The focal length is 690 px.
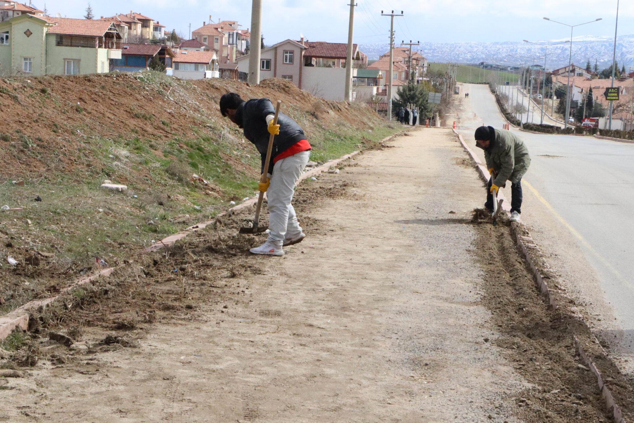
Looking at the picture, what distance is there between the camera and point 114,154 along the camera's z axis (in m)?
10.3

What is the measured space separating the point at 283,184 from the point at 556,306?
292 cm

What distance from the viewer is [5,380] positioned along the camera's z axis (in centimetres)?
394

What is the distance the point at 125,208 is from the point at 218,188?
119 inches

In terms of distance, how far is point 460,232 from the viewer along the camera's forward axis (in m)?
9.12

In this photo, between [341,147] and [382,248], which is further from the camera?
[341,147]

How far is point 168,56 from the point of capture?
71.4m

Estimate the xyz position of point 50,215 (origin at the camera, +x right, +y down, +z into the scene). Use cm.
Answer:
(-276, 4, 715)

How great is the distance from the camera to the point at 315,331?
5.09m

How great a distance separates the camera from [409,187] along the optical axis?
1364 centimetres

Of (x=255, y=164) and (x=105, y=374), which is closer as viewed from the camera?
(x=105, y=374)

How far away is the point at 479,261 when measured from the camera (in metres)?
7.52

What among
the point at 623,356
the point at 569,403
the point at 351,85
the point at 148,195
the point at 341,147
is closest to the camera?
the point at 569,403

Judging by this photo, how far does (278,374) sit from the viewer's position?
4250 millimetres

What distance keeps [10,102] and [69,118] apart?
1.03 metres

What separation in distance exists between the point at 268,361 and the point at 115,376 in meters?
0.95

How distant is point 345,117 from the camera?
112 ft

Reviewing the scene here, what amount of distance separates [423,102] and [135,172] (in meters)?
66.4

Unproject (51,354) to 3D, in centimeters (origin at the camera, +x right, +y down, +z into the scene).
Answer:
(-167, 90, 437)

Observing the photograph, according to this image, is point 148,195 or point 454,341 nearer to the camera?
point 454,341

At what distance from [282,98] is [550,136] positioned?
2975 cm

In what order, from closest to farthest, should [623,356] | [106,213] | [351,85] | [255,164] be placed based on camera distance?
1. [623,356]
2. [106,213]
3. [255,164]
4. [351,85]

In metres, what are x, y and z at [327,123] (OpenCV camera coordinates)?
(0.42, -3.53, 27.68)
